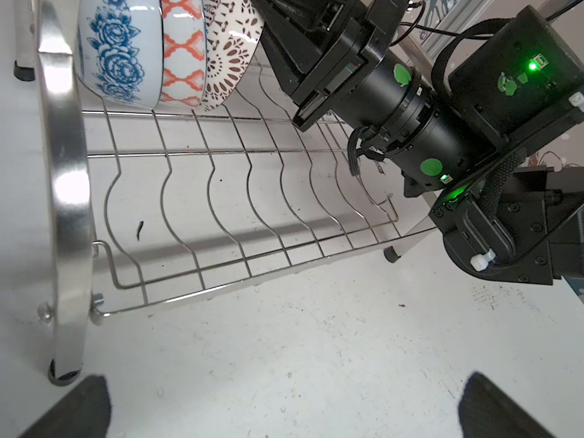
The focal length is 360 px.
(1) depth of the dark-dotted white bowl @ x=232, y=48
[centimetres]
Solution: 23.5
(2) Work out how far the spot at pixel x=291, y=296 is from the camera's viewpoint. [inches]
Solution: 12.3
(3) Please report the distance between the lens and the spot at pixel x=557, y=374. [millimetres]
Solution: 449
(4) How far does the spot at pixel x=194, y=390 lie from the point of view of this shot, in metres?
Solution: 0.240
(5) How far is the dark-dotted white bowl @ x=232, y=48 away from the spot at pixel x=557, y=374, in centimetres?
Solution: 49.3
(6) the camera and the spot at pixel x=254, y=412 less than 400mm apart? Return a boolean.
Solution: true
